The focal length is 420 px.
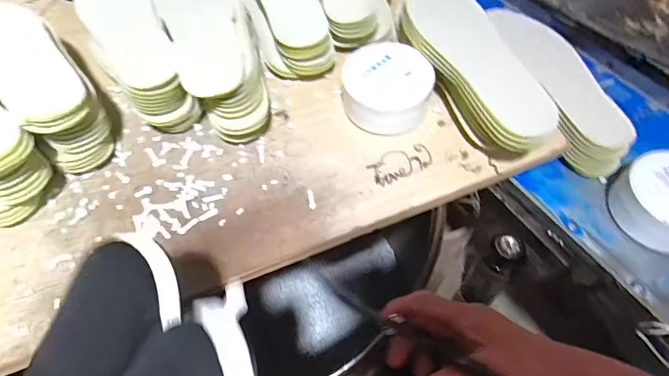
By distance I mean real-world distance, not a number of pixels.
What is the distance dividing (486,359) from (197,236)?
0.298 meters

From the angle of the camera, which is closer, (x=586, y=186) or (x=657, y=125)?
(x=586, y=186)

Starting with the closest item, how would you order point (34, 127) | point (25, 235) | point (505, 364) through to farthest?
point (505, 364), point (34, 127), point (25, 235)

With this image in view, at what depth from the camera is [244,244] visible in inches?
16.76

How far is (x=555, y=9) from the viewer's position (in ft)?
2.129

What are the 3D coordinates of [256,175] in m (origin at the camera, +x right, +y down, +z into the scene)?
(-0.087, -0.014, 0.466)

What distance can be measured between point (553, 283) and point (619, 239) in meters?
0.495

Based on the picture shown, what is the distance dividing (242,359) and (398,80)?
14.19 inches

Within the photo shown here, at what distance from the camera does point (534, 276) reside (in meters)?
0.938

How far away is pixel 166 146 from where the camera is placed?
1.610ft

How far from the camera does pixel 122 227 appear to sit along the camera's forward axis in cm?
43.7

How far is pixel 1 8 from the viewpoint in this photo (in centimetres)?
47.5

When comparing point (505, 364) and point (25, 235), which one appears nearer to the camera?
point (505, 364)

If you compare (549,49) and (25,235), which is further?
(549,49)

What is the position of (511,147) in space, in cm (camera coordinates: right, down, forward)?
(17.5, -4.0, 41.1)

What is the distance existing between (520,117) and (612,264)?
0.187 m

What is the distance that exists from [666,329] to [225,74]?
0.503 meters

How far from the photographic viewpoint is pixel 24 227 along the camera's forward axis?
44.1cm

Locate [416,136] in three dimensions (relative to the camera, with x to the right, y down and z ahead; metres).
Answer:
(0.096, -0.060, 0.485)

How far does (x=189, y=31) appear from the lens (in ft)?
1.508

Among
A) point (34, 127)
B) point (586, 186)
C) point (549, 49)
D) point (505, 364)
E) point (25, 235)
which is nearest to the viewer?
point (505, 364)

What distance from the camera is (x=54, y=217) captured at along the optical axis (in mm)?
446

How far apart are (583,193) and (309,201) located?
13.07 inches
